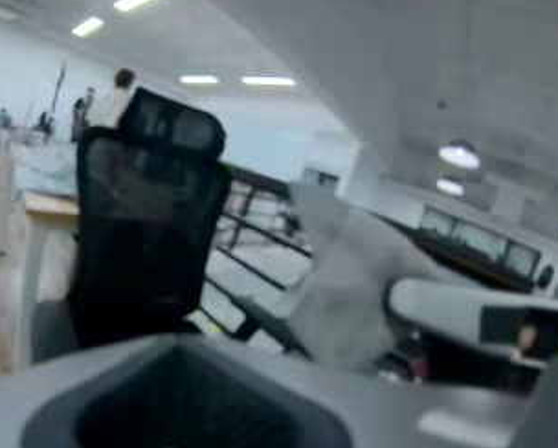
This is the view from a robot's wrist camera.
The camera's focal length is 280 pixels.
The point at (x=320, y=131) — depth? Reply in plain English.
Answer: The camera depth at the point at (x=320, y=131) is 556 cm.
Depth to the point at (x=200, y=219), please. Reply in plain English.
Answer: Seen from the camera, the point at (x=200, y=219) lies at a depth of 86 cm.
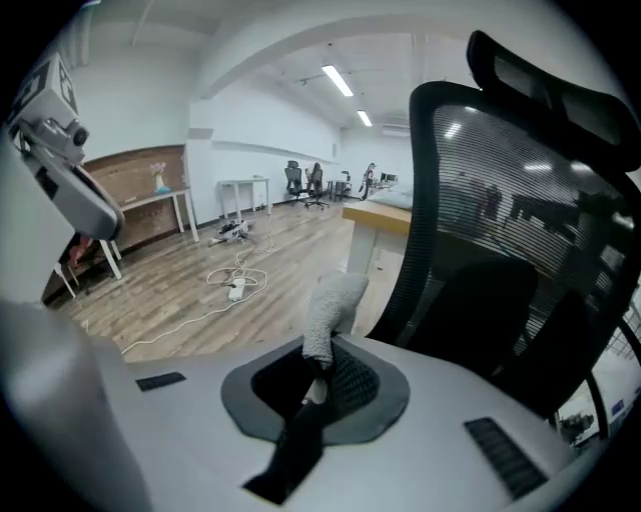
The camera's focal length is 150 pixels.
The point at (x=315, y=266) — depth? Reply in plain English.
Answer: The camera depth at the point at (x=315, y=266) is 147 cm.
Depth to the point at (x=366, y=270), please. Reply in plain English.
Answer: Seen from the camera, the point at (x=366, y=270) lies at a depth of 33 cm.
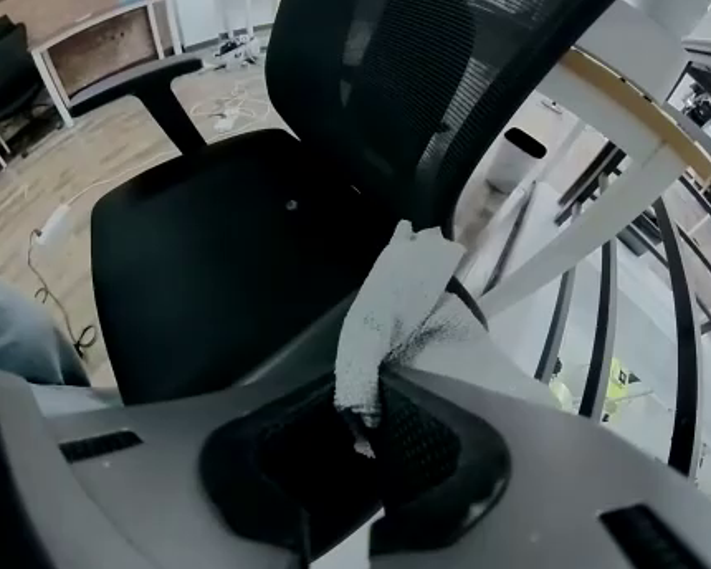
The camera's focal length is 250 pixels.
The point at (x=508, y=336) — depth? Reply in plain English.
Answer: The camera depth at the point at (x=508, y=336) is 56 cm.
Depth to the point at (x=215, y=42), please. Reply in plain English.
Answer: Seen from the camera, the point at (x=215, y=42) lies at a depth of 181 cm.
